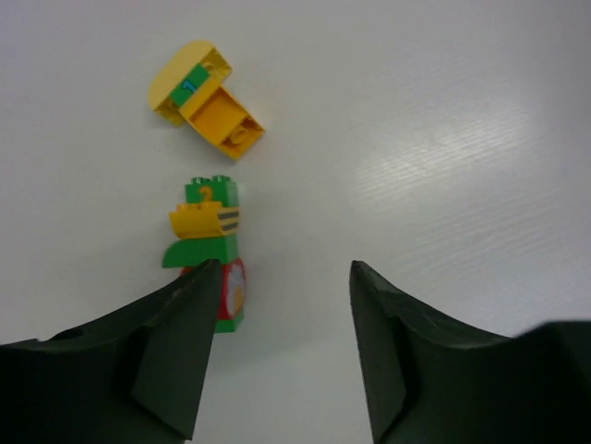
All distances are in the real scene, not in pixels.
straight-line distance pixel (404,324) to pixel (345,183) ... 21.1 centimeters
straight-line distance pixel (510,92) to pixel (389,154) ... 10.0 centimeters
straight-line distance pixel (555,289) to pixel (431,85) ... 18.4 centimeters
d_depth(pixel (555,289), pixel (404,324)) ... 19.6 centimeters
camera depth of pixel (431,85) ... 27.3 centimeters
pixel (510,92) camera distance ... 26.9 centimeters
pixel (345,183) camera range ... 28.3 centimeters
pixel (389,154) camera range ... 27.9 centimeters
